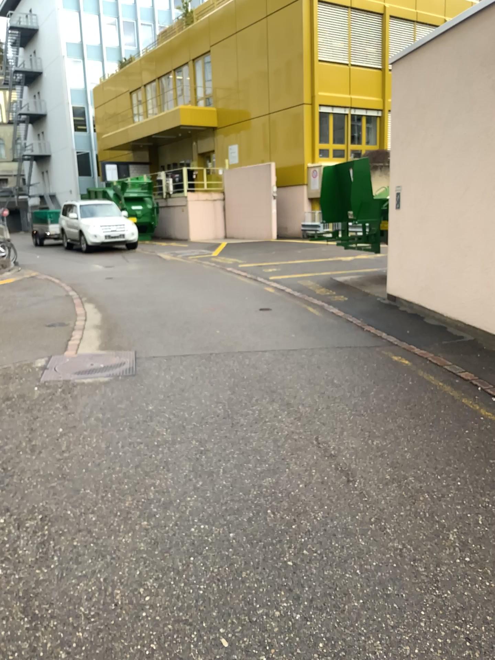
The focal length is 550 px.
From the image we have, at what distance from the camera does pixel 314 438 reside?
12.1 ft

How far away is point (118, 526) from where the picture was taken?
8.86ft

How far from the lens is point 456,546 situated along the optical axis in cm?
255

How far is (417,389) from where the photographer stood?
4.50 m

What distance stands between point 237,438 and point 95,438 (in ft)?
3.09

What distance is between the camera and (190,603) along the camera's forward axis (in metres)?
2.19

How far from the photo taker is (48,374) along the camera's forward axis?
484cm

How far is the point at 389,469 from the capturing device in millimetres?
3254

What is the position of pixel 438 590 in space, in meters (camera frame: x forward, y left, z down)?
(2.27, -0.79, 1.10)

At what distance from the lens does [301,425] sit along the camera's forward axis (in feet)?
12.7

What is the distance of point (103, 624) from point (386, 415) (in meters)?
2.55

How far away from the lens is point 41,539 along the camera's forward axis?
103 inches

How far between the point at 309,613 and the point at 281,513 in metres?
0.68

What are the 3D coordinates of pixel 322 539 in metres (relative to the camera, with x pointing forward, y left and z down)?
(2.60, -0.36, 1.02)

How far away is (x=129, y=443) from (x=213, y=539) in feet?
3.90

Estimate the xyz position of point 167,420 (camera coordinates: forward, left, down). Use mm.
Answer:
(3945, 563, 697)

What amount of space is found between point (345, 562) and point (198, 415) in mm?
1812

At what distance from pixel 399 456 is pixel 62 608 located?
211 centimetres
